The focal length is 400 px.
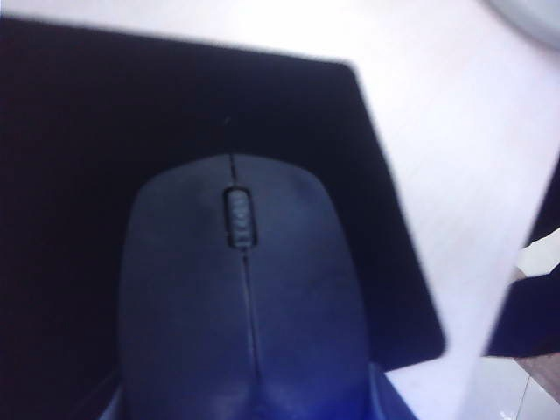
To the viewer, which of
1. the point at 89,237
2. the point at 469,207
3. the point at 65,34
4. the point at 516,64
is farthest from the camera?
the point at 516,64

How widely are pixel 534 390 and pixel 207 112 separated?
4.750 ft

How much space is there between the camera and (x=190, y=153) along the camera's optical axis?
181 mm

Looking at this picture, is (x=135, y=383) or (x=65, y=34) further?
(x=65, y=34)

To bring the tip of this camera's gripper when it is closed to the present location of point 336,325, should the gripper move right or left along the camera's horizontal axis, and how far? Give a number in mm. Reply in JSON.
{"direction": "right", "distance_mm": 21}

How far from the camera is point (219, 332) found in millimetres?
88

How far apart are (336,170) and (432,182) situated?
6.8 cm

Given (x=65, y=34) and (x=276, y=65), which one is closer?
(x=65, y=34)

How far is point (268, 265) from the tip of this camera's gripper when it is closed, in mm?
25

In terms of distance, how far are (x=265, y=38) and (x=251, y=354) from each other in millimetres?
198

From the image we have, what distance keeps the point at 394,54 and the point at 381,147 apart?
0.085 m

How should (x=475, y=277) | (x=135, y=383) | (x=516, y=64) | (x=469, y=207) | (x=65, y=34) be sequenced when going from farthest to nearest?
(x=516, y=64) → (x=469, y=207) → (x=475, y=277) → (x=65, y=34) → (x=135, y=383)

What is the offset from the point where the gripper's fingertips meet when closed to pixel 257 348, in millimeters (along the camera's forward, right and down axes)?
(-8, 3, -8)

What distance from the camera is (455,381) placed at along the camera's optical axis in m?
0.191

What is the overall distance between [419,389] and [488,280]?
8.2cm

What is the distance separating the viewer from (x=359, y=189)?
0.214m

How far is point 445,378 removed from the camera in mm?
190

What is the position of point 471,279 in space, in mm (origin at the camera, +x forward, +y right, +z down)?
(222, 102, 38)

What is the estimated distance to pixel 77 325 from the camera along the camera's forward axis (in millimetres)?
137

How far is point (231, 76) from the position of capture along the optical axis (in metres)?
0.210

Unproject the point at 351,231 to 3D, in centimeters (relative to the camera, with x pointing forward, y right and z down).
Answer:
(20.1, 3.2, 1.0)

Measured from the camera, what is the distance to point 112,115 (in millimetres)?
174

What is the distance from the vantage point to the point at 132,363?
88 millimetres

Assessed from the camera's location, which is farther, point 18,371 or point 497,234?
point 497,234

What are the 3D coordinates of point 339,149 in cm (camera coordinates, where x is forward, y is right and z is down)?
(22.0, 2.9, -3.4)

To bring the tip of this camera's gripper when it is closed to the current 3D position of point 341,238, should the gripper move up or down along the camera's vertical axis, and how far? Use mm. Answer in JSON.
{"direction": "up", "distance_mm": 30}

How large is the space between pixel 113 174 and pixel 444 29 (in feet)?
0.924
